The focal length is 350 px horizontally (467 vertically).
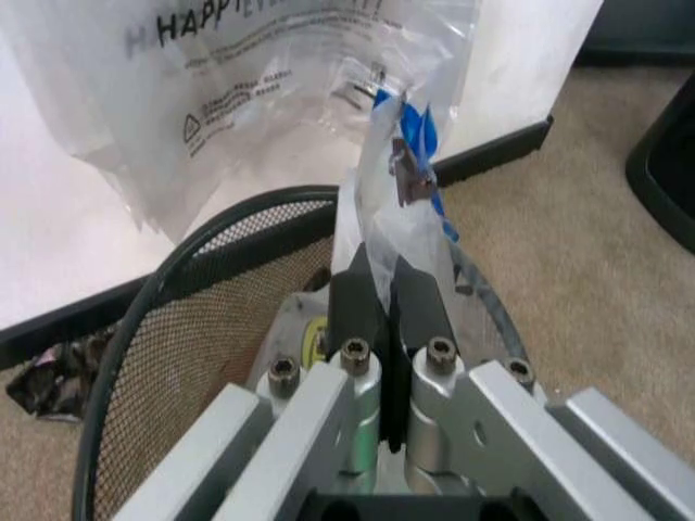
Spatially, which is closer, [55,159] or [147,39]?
[147,39]

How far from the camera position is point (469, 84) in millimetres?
493

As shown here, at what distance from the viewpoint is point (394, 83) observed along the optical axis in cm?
31.7

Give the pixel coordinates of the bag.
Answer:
(401, 206)

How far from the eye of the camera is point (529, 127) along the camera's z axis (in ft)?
2.084

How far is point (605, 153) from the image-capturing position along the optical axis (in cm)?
70.0

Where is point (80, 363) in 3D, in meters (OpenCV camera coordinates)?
(-0.327, 0.091, 0.430)

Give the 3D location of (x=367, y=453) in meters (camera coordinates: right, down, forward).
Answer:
(0.005, 0.037, 0.092)

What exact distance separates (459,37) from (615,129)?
66.4 centimetres

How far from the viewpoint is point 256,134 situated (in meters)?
0.326

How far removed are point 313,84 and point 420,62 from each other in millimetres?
100

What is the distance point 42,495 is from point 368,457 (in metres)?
0.458

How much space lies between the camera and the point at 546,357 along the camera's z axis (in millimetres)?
497

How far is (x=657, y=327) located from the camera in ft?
1.734

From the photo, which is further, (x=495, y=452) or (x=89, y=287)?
(x=89, y=287)

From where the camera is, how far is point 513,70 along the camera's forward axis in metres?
0.517

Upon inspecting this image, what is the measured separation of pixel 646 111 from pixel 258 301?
0.876m
